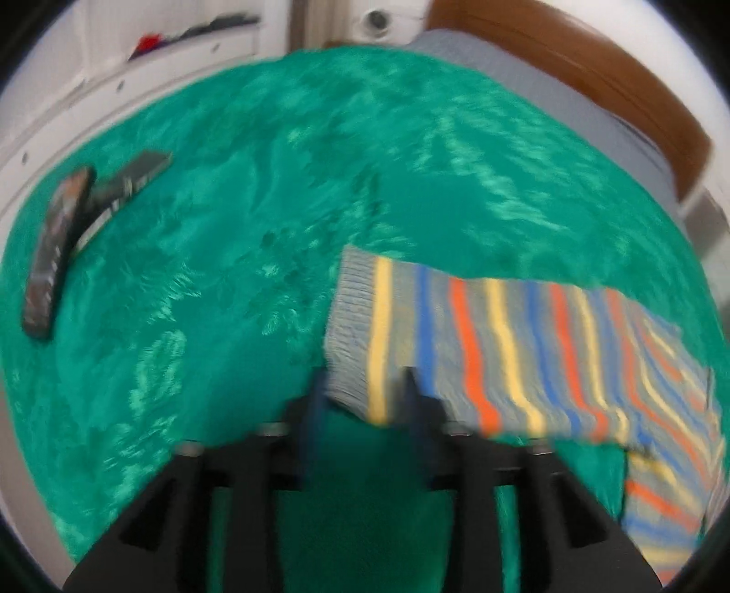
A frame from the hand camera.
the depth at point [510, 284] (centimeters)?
roughly 16.8 cm
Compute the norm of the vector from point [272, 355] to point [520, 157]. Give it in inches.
roughly 14.8 in
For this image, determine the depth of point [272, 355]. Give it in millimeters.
roughly 129 mm
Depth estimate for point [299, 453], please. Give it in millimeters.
roughly 73 mm
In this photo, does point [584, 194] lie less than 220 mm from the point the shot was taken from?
nope
